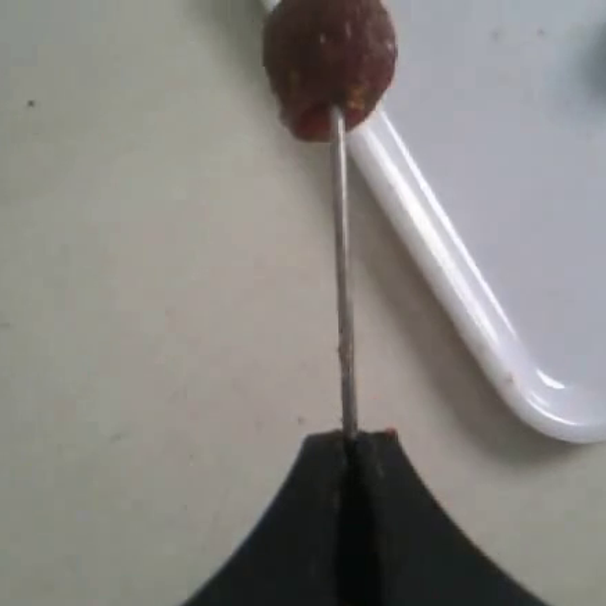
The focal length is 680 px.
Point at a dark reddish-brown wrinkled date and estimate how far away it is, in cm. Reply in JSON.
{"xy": [329, 49], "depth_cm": 10.4}
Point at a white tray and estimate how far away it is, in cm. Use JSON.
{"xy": [587, 207], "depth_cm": 22.7}
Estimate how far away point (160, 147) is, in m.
0.21
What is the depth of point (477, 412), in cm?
21.6
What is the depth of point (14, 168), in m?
0.20
